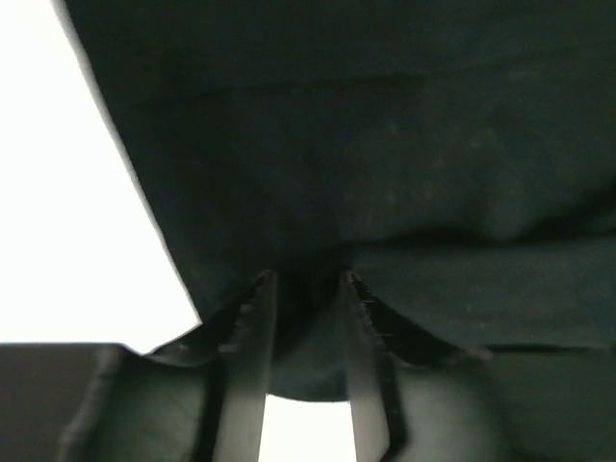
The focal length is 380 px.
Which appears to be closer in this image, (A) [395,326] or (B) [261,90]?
(A) [395,326]

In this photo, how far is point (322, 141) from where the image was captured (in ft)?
0.380

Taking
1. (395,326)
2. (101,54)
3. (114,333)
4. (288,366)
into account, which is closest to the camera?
(395,326)

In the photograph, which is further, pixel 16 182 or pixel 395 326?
pixel 16 182

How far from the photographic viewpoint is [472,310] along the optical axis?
0.140 meters

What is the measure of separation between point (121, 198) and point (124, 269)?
0.045 metres

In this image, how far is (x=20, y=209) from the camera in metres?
0.174

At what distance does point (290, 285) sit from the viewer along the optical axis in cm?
14.7

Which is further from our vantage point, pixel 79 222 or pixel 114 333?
pixel 114 333

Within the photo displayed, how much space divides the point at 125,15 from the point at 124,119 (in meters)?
0.031

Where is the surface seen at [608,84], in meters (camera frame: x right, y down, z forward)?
(0.080, -0.039, 0.097)

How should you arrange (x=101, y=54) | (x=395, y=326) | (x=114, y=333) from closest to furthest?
(x=395, y=326) < (x=101, y=54) < (x=114, y=333)

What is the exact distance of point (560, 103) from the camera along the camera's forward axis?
10.2cm

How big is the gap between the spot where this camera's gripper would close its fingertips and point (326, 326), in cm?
2.3

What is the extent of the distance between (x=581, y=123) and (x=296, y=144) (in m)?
0.082

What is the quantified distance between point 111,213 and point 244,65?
0.099m

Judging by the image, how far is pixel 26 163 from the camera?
15.6 cm

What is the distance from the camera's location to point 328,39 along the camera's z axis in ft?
0.326

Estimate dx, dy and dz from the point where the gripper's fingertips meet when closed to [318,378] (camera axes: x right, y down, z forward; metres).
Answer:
(0.006, 0.046, 0.012)

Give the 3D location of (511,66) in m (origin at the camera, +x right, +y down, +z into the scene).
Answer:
(0.055, -0.045, 0.099)

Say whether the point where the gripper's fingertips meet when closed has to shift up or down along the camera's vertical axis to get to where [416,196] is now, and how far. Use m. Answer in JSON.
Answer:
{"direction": "up", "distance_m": 0.029}

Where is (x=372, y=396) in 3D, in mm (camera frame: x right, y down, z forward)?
(11, 28, 64)

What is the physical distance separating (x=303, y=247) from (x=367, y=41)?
7.0 cm

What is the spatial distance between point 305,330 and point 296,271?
27mm

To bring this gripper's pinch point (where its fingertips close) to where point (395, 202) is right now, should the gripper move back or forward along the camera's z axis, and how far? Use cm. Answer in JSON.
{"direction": "back", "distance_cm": 2.6}

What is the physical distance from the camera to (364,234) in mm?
130

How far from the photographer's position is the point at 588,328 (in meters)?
0.139
